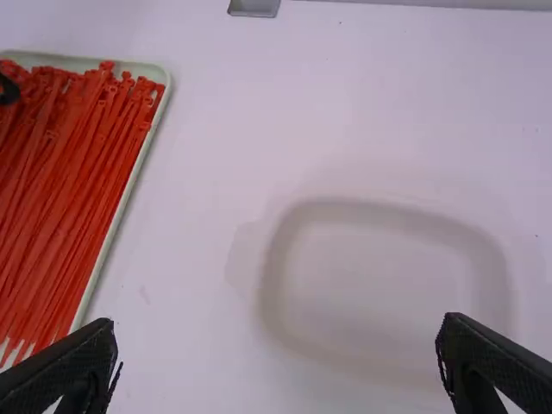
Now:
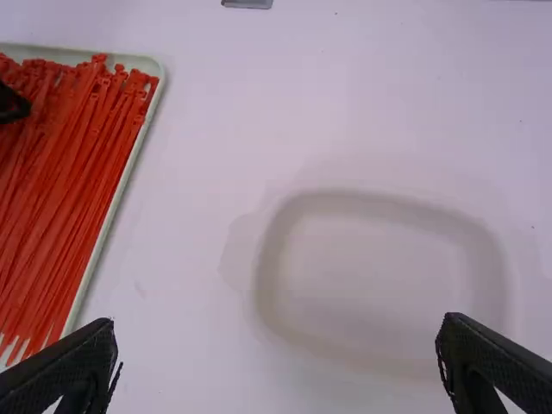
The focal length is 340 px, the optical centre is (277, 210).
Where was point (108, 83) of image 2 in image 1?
[115, 90]
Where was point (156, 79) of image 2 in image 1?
[162, 87]
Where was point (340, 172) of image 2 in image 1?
[343, 178]
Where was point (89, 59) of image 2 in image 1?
[96, 67]
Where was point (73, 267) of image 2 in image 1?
[79, 271]
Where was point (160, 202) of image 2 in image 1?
[166, 207]
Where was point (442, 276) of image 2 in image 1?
[445, 283]
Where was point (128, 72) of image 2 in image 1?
[134, 79]
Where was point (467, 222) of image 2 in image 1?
[469, 229]
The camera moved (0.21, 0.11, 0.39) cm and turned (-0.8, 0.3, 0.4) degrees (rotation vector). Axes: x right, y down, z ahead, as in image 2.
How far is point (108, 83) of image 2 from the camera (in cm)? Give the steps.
Same point in image 1: (115, 90)
Lens distortion: small
Corrected for the turn = (115, 90) rotated by (0.8, -0.3, -0.4) degrees = (111, 85)
Shift in x = 111 − 108 = 3 px, too small to triangulate
Depth ≈ 37.5 cm
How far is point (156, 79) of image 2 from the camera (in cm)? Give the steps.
Same point in image 1: (162, 87)
Lens distortion: small
Corrected for the turn = (162, 87) rotated by (0.8, -0.3, -0.4) degrees = (159, 82)
Shift in x = 159 − 156 = 3 px, too small to triangulate
Depth ≈ 37.8 cm
